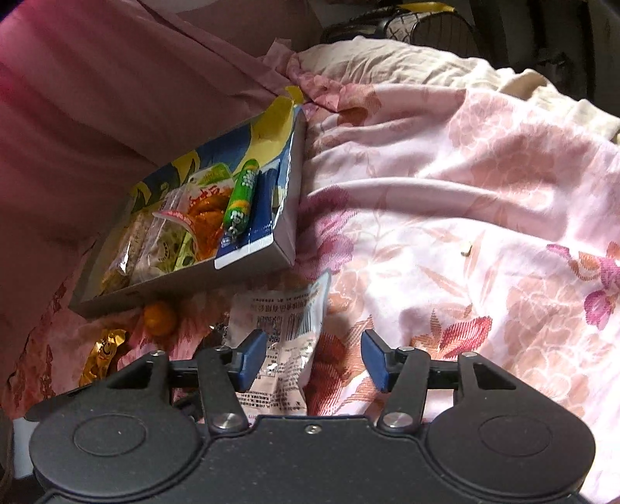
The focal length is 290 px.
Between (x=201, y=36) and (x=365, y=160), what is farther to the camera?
(x=201, y=36)

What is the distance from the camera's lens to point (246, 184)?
0.232 meters

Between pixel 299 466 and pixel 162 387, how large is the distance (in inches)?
1.77

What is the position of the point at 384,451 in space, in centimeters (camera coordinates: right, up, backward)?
(1.4, -3.6, -4.8)

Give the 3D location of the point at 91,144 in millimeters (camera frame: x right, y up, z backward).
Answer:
(-471, 263, -440)

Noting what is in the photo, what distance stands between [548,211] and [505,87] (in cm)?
11.2

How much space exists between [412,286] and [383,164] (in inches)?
5.07

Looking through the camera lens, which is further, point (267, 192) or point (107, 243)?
point (107, 243)

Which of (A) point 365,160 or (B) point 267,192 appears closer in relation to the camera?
(B) point 267,192

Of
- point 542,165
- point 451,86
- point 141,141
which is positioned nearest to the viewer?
point 542,165

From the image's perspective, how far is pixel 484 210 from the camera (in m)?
0.179

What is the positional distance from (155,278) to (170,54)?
470 millimetres

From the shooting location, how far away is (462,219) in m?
0.190

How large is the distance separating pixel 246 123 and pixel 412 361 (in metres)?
0.390

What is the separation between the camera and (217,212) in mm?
267

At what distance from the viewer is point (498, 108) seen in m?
0.168

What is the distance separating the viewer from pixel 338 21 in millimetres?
558

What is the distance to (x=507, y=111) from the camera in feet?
0.530

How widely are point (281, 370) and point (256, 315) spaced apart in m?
0.050

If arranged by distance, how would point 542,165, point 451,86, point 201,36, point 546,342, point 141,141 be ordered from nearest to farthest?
1. point 546,342
2. point 542,165
3. point 451,86
4. point 201,36
5. point 141,141

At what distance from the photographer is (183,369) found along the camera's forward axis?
87 millimetres

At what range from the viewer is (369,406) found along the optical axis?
0.470ft

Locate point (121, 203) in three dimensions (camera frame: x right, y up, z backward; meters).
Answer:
(-0.349, 0.117, -0.436)
